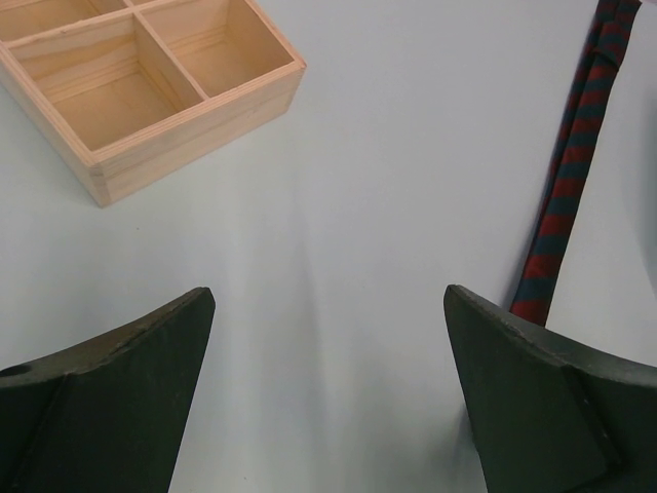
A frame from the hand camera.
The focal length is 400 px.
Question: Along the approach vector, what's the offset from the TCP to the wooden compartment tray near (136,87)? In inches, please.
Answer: Roughly 7.2in ahead of the tips.

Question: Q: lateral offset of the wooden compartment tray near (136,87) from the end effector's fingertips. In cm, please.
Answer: Roughly 13.6cm to the left for the wooden compartment tray near (136,87).

